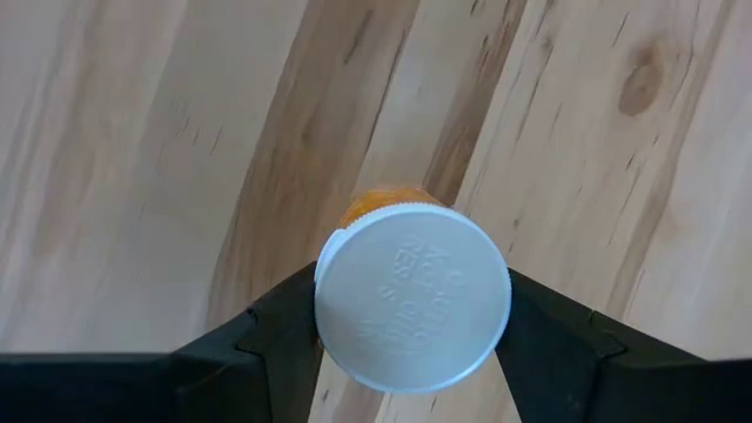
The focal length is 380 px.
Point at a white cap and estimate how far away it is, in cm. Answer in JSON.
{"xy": [414, 287], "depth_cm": 8.9}
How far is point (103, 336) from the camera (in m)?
0.158
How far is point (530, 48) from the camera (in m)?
0.169
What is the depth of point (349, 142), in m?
0.163
